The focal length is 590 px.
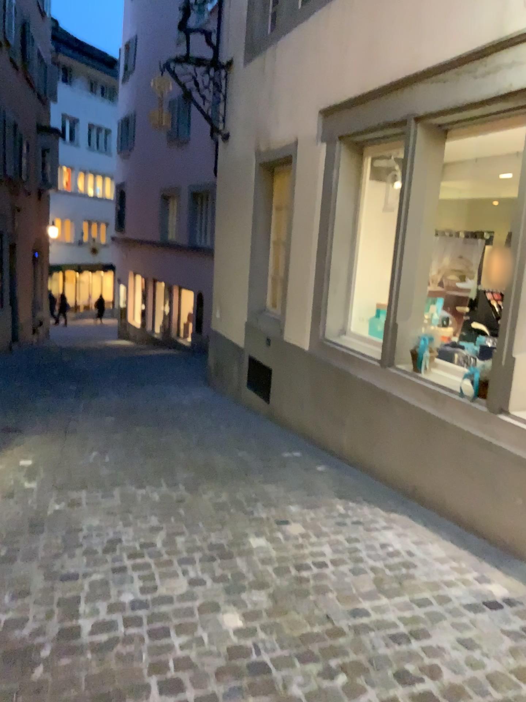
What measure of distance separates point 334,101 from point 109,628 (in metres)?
4.26

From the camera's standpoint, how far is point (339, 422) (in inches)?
186

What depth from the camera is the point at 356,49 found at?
4652 millimetres

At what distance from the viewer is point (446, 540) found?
3.16m

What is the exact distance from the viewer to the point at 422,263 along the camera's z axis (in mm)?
4008

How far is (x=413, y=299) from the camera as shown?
4.04 meters

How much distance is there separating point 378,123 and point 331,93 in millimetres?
908

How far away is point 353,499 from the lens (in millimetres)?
3787

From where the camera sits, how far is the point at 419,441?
375 centimetres

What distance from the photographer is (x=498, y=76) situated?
10.3 feet

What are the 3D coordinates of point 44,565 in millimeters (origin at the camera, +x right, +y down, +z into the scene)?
(-1032, 1047, 2768)

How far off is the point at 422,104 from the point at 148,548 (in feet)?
10.3

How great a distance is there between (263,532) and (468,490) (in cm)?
118

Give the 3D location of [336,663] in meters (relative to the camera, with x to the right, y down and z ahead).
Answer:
(0.26, 1.12, 2.06)

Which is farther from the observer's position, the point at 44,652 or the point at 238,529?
the point at 238,529

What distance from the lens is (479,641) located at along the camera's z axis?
220cm

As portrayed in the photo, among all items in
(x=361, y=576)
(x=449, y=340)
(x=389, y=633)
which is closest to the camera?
(x=389, y=633)

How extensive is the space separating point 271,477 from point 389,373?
113 centimetres

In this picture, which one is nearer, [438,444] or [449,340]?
[438,444]

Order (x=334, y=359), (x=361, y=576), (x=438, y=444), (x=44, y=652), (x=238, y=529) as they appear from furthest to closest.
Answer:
1. (x=334, y=359)
2. (x=438, y=444)
3. (x=238, y=529)
4. (x=361, y=576)
5. (x=44, y=652)

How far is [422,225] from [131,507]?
2.62 m

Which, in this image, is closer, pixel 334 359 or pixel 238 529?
pixel 238 529

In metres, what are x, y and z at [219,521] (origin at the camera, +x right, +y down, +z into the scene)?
(-0.25, 1.02, 3.36)
